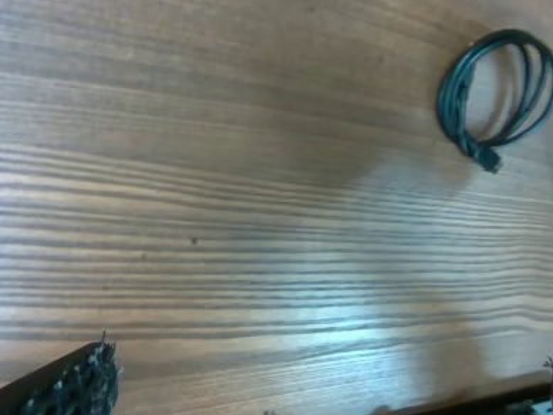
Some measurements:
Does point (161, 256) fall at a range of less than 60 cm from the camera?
yes

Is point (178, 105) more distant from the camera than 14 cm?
yes

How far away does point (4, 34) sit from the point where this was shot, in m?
About 0.232 m.

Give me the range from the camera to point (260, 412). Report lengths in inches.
It's about 14.4 in away.

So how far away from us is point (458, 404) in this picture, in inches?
Close to 18.2 in.

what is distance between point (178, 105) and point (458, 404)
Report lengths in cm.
Approximately 40.9 cm.

